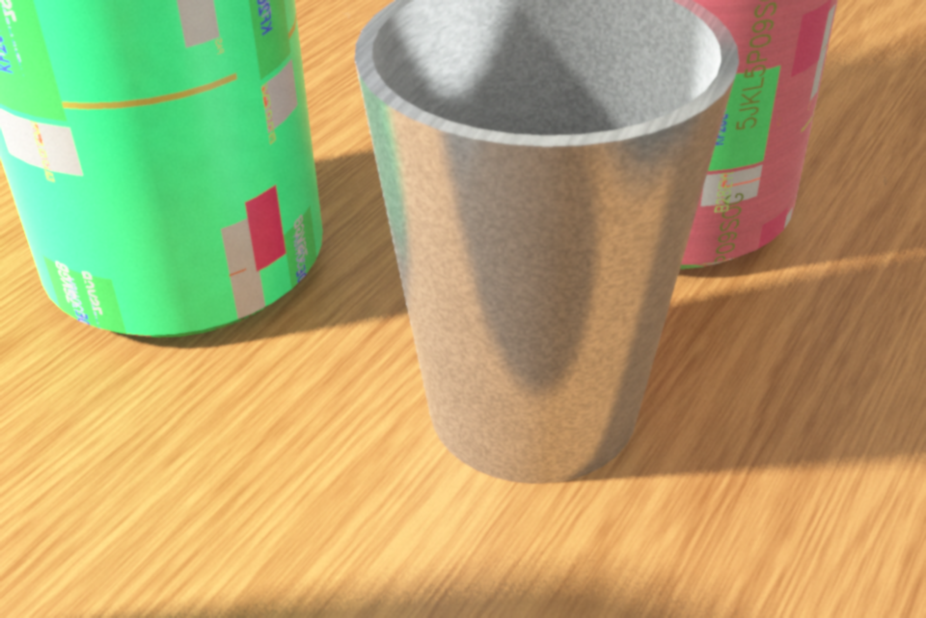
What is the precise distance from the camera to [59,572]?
215mm

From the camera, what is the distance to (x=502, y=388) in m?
0.21

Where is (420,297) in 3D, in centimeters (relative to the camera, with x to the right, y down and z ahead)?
(-0.8, -0.2, 20.7)

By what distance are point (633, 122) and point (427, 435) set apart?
7.9 cm

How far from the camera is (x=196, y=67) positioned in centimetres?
22.2

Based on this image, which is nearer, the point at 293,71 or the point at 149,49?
the point at 149,49

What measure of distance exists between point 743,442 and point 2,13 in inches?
6.77

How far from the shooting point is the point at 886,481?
0.23 m

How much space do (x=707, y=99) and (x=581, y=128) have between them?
0.183 feet

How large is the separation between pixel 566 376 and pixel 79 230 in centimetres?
11.3

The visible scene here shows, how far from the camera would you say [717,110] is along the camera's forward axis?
0.18m

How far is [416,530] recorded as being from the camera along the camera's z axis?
22.2 centimetres

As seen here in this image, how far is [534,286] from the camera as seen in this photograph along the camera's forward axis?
0.619 ft

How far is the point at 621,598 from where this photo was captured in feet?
0.68

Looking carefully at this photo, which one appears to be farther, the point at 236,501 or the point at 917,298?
the point at 917,298

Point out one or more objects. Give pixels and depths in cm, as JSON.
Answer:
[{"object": "cup", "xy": [540, 218], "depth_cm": 17.7}]

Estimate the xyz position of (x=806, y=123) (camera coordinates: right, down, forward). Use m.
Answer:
(0.083, -0.045, 0.268)

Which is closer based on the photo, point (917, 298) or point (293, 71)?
point (293, 71)
